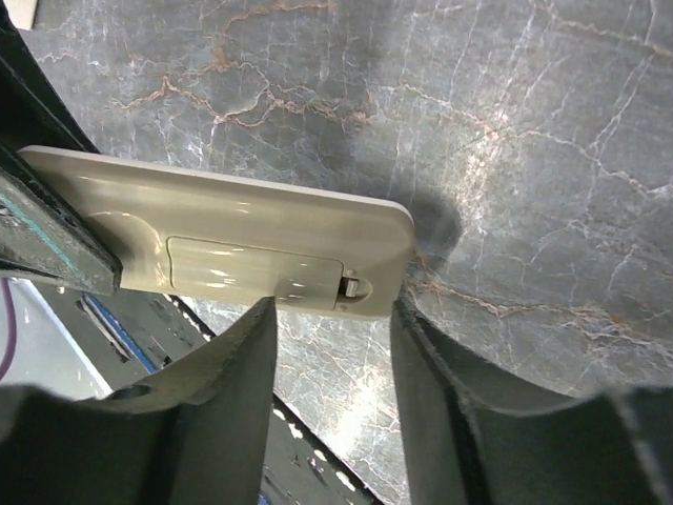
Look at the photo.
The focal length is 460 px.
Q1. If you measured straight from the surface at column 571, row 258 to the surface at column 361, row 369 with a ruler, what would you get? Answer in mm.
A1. The distance is about 96mm.

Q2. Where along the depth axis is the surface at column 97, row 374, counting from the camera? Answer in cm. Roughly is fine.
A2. 35cm.

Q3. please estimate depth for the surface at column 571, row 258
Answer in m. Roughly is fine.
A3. About 0.14m.

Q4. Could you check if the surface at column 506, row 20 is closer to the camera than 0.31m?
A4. yep

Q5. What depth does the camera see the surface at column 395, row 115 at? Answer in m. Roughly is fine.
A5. That's 0.16m.

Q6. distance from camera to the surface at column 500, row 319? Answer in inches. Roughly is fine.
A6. The camera is 6in from the surface at column 500, row 319.

